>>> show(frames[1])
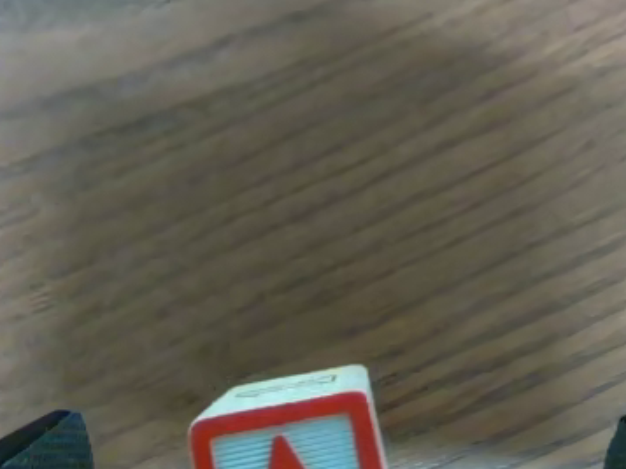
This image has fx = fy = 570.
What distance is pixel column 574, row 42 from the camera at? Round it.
0.12 m
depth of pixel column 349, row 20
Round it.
0.13 m
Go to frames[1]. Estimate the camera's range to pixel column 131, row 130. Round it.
0.13 m
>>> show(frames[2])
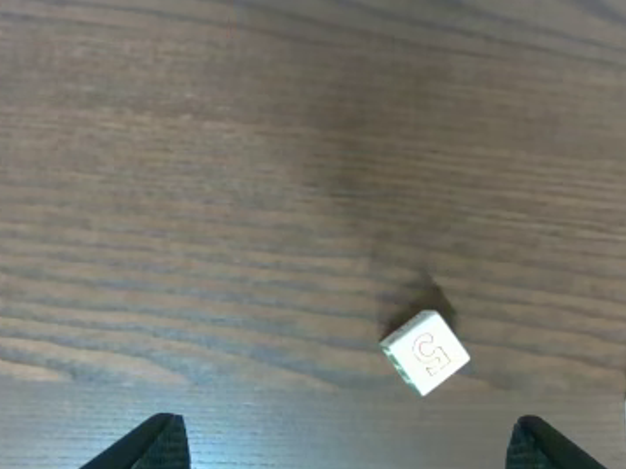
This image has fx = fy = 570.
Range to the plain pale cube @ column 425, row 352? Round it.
0.28 m
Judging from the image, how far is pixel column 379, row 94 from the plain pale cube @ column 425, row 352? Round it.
0.15 m
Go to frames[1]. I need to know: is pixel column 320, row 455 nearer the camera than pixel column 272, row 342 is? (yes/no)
Yes
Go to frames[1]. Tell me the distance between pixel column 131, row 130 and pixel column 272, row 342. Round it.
0.06 m
